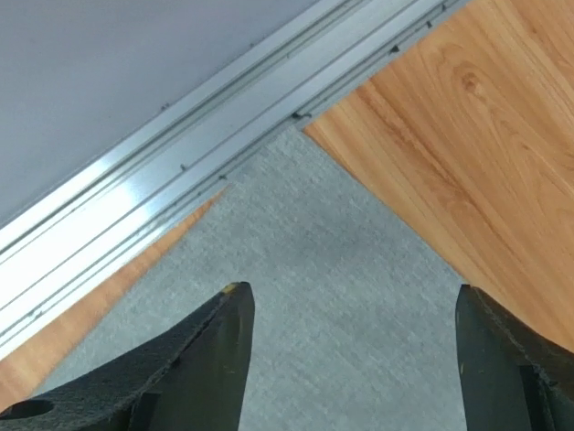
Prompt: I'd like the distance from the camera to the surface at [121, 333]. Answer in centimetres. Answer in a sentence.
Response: Seen from the camera, the surface at [121, 333] lies at a depth of 30.6 cm.

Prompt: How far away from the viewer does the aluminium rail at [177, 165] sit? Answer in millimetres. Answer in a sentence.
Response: Seen from the camera, the aluminium rail at [177, 165] lies at a depth of 315 mm.

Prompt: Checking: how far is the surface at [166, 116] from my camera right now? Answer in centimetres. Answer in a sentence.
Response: The surface at [166, 116] appears at a camera distance of 31.6 cm.

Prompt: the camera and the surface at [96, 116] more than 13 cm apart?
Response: yes

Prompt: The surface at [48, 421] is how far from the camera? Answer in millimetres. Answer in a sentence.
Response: Relative to the camera, the surface at [48, 421] sits at a depth of 71 mm.

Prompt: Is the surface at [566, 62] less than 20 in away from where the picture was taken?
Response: yes

